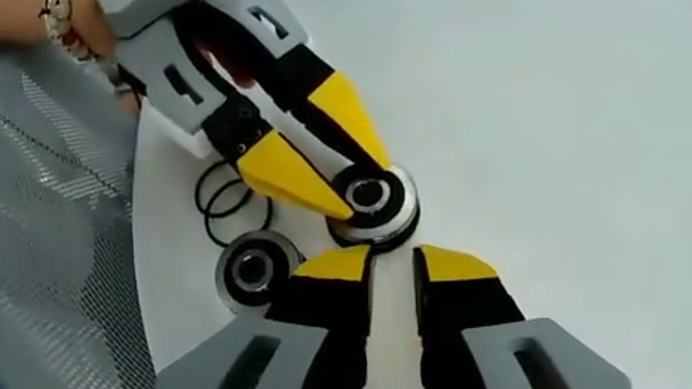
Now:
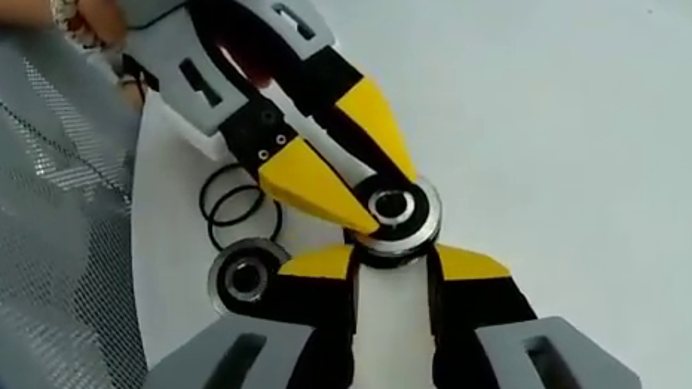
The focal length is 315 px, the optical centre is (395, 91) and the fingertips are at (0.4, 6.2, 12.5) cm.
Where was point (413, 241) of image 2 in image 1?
[389, 227]
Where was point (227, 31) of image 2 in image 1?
[210, 37]
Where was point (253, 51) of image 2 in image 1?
[234, 53]
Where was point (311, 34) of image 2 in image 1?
[284, 34]
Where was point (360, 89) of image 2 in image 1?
[331, 83]
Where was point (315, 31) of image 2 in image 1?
[289, 31]
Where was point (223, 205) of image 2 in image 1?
[217, 199]
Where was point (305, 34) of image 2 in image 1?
[279, 34]
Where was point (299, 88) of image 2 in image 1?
[275, 85]
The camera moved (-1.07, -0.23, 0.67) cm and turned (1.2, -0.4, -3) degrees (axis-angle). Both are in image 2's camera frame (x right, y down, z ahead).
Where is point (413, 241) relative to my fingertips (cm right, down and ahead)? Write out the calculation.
Same point in image 1: (389, 227)
Lens distortion: too large to triangulate
Estimated depth: about 11.3 cm
Right of the camera: about 0.7 cm
Down from the camera: about 5.9 cm
From the fingertips = (right, down, depth) - fingertips = (0.7, 5.9, 11.3) - (0.4, 6.2, 12.5) = (0.3, -0.3, -1.2) cm
Would closing now pinch that exact spot? yes
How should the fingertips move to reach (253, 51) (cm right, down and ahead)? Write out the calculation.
Same point in image 1: (234, 53)
Lens distortion: too large to triangulate
Estimated depth: about 14.1 cm
Right of the camera: about -6.9 cm
Down from the camera: about -2.0 cm
From the fingertips = (right, down, depth) - fingertips = (-6.9, -2.0, 14.1) - (0.4, 6.2, 12.5) = (-7.3, -8.2, 1.6) cm
Would closing now pinch that exact spot? no
